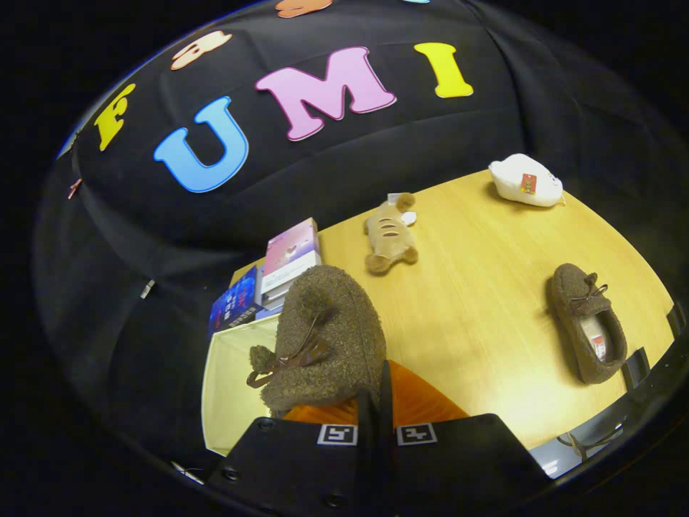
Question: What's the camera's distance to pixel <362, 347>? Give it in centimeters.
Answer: approximately 12.2 centimeters

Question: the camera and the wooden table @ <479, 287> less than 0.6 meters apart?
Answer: yes

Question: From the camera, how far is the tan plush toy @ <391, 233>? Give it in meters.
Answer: approximately 0.508 meters

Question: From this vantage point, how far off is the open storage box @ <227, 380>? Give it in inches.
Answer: approximately 12.6 inches

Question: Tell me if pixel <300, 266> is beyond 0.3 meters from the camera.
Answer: yes

